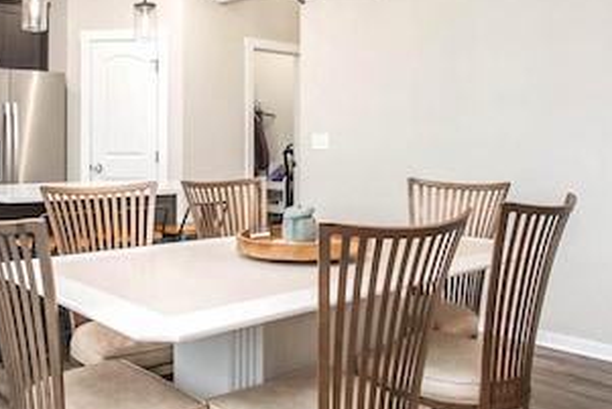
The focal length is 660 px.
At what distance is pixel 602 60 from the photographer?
3.67 m

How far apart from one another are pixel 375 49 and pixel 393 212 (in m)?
1.10

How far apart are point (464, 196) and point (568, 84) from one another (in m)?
1.17

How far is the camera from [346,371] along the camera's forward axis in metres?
1.51

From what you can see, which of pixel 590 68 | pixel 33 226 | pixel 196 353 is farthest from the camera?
pixel 590 68

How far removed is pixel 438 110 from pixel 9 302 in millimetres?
3252

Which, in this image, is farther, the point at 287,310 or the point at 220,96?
the point at 220,96

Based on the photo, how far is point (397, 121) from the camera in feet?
14.6

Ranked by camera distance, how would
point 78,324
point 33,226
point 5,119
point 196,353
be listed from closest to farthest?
point 33,226, point 196,353, point 78,324, point 5,119

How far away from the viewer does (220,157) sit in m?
5.77

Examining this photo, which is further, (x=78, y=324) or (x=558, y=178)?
(x=558, y=178)

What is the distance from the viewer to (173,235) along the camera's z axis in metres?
3.66

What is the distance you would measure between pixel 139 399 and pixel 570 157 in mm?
2915

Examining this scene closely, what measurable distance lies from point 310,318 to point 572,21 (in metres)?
2.55

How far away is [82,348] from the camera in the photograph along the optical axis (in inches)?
82.9

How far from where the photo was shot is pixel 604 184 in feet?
12.2

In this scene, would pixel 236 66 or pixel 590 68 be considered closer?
pixel 590 68

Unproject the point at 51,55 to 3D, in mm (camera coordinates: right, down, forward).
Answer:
(-2301, -1343, 5620)

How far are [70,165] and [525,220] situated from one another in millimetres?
4546

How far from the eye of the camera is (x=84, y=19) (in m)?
5.41

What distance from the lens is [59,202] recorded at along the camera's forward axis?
97.1 inches

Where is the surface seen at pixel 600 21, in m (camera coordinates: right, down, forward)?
(1.49, -0.96, 3.66)

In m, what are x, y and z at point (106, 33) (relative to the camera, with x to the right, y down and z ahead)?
(-1.71, -1.47, 5.40)
